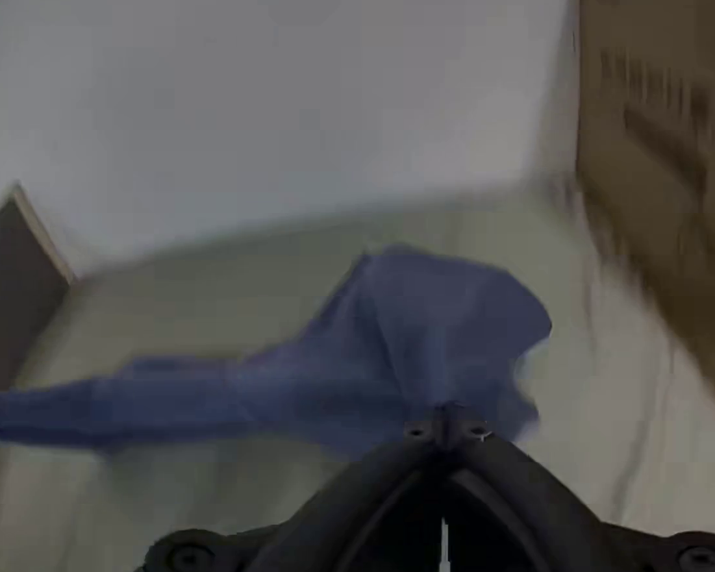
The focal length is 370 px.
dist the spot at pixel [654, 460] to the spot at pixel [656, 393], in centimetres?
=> 8.5 centimetres.
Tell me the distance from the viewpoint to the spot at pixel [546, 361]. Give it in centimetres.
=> 39.6 centimetres.
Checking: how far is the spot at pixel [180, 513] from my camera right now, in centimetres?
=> 38.6 centimetres.
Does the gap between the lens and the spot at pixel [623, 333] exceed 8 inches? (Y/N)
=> Y.
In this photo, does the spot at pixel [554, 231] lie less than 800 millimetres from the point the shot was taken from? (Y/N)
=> Y.
